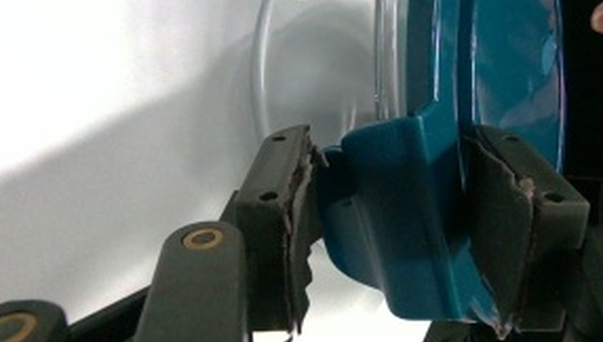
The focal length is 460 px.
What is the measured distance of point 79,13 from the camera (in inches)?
5.16

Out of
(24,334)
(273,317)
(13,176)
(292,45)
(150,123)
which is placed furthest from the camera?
(292,45)

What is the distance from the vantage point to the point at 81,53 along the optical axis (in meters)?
0.129

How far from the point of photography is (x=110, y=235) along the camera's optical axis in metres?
0.125

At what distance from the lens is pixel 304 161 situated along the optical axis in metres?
0.095

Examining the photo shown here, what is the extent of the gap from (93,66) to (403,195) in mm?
93

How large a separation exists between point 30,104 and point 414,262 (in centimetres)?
10.0

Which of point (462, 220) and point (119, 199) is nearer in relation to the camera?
point (462, 220)

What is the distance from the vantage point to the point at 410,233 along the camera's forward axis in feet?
0.304

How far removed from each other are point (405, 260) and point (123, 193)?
0.257ft

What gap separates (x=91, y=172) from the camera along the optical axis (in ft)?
0.410

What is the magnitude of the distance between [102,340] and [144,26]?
0.339 feet

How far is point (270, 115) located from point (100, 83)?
0.054 metres

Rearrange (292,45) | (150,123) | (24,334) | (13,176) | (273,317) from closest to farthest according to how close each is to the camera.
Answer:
(24,334) < (273,317) < (13,176) < (150,123) < (292,45)

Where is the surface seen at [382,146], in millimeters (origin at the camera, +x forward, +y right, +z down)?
(90, 16, -5)

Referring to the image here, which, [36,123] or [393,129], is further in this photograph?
[36,123]

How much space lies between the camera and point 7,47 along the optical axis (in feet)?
0.387

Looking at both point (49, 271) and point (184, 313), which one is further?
point (49, 271)

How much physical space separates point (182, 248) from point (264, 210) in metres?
0.014

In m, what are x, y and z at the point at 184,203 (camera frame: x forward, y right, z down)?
(0.140, -0.034, 0.009)

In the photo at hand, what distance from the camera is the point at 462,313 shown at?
99mm

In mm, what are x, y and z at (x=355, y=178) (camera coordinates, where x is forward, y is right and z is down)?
(97, 12, 2)

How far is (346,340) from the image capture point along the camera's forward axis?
17.1 centimetres
